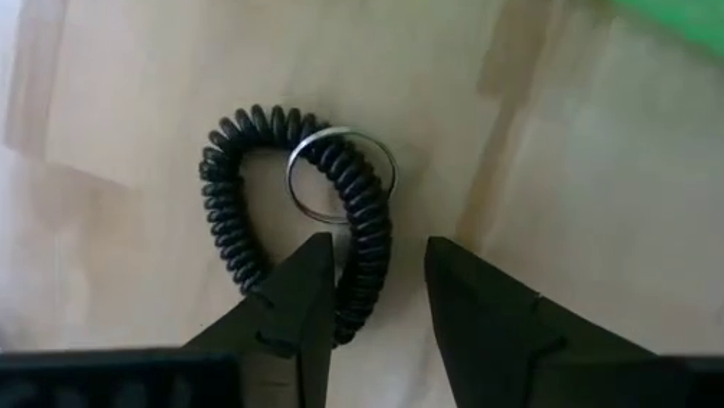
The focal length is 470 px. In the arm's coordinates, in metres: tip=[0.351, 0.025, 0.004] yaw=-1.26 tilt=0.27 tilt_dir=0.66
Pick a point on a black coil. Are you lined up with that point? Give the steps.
Black coil: at (367, 265)
Going straight down, the gripper lands at: (387, 257)
Gap right in the picture ≈ -0.005 m
Gap up in the picture ≈ 0.001 m
Picture right, in the arm's axes = (cos(yaw), sin(yaw)) = (cos(-1.26), sin(-1.26)) = (0.306, -0.952)
Picture up, in the arm's axes = (-sin(yaw), cos(yaw)) = (0.952, 0.306)
Move = gap right · picture right + gap up · picture up = -0.005 · (0.306, -0.952) + 0.001 · (0.952, 0.306) = (-0.001, 0.005) m
Target = tip + move = (0.351, 0.025) + (-0.001, 0.005) = (0.350, 0.030) m
Length of the move = √((-0.001)² + 0.005²) = 0.005 m
Lined up (within 0.02 m)? 0.005 < 0.02, so yes
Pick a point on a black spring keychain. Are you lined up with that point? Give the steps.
Black spring keychain: at (298, 213)
Going straight down, the gripper lands at: (387, 257)
Gap right in the picture ≈ -0.022 m
Gap up in the picture ≈ 0.011 m
Picture right, in the arm's axes = (cos(yaw), sin(yaw)) = (cos(-1.26), sin(-1.26)) = (0.306, -0.952)
Picture up, in the arm's axes = (-sin(yaw), cos(yaw)) = (0.952, 0.306)
Move = gap right · picture right + gap up · picture up = -0.022 · (0.306, -0.952) + 0.011 · (0.952, 0.306) = (0.004, 0.024) m
Target = tip + move = (0.351, 0.025) + (0.004, 0.024) = (0.355, 0.049) m
Length of the move = √(0.004² + 0.024²) = 0.024 m
Lined up (within 0.02 m)? 0.024 ≥ 0.02, so no
